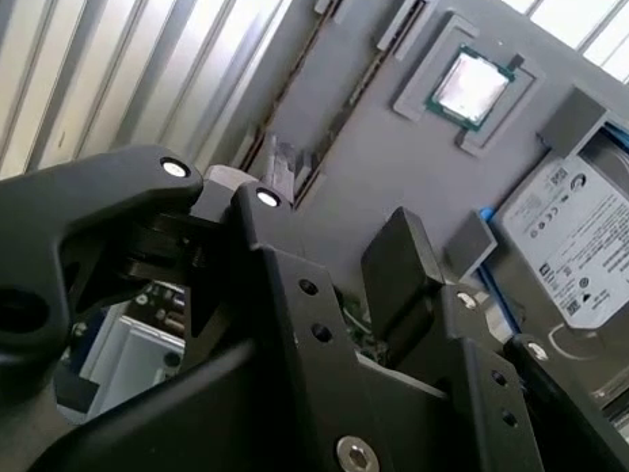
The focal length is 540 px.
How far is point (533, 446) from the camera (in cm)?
8.1
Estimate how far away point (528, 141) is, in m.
0.319
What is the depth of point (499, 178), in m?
0.331
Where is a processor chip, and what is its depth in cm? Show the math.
Location: (472, 86)
Edge pixels: (453, 118), (488, 61)
Size in the image = √((488 - 453)² + (118 - 61)²) = 67 px
Physical size ≈ 3.5 cm
Depth = focal length × physical size / size in the image = 540 × 3.5 / 67 = 28.2 cm
